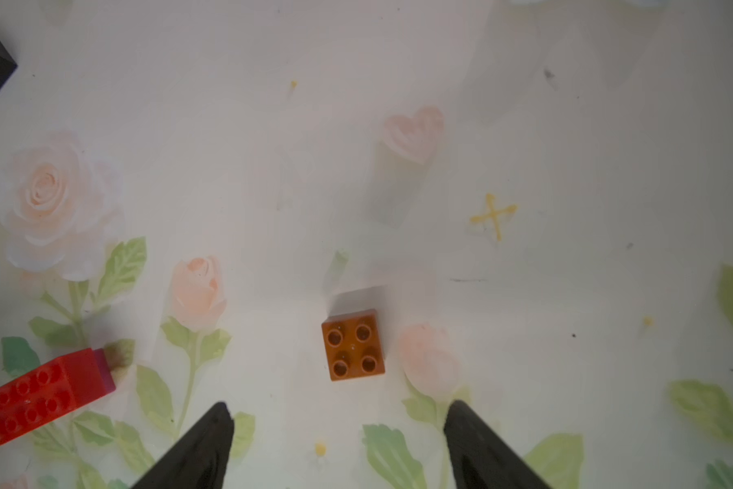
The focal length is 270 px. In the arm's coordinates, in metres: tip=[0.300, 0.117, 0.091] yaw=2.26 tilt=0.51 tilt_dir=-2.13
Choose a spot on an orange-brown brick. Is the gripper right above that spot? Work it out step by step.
Orange-brown brick: pixel (353, 345)
Spot straight below the gripper: (359, 353)
Gap right in the picture ~ -0.003 m
Gap up in the picture ~ 0.004 m
Picture right, in the arm's axes = (cos(yaw), sin(yaw)) = (cos(2.26), sin(2.26)) = (-0.636, 0.772)
Picture up, in the arm's axes = (-sin(yaw), cos(yaw)) = (-0.772, -0.636)
Move = gap right * picture right + gap up * picture up = -0.003 * (-0.636, 0.772) + 0.004 * (-0.772, -0.636) = (-0.001, -0.005) m
Target = tip + move = (0.300, 0.117) + (-0.001, -0.005) = (0.299, 0.112) m
Length of the move = sqrt((-0.001)**2 + (-0.005)**2) = 0.005 m
Lined up (within 0.02 m)? 0.005 < 0.02, so yes
